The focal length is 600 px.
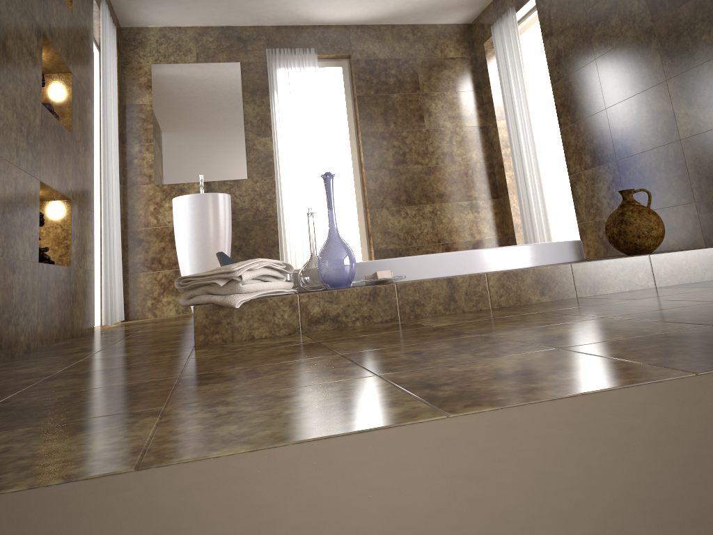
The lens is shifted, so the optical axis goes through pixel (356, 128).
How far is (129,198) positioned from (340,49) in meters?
2.30

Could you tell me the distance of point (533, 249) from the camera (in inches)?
93.4

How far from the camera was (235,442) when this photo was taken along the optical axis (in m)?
0.67

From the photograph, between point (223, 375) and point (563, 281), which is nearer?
point (223, 375)

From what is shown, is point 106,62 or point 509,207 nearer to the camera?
point 106,62

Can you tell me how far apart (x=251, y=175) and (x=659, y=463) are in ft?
16.1

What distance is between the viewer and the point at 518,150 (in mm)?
5161

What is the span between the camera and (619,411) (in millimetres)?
630

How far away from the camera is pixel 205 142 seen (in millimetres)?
5219

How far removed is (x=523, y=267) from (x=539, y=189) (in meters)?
2.68

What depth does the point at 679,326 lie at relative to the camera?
1.18 metres

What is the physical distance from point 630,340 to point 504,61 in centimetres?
446

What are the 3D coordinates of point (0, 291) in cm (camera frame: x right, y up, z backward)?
(-125, -57, -212)

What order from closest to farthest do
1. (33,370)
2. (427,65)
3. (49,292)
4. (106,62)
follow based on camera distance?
(33,370) < (49,292) < (106,62) < (427,65)

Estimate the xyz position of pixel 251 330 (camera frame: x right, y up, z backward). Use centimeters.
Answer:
(-34, -64, -191)

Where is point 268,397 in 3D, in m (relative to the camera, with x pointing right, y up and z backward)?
(-0.13, -0.40, -0.91)

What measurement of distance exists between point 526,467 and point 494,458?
39mm

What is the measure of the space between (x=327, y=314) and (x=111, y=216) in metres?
2.62

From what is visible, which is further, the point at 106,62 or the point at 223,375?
the point at 106,62

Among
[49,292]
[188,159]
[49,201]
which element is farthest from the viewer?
[188,159]

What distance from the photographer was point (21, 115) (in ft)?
8.03

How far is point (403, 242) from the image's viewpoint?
5373 mm

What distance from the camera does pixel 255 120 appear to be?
5370 millimetres
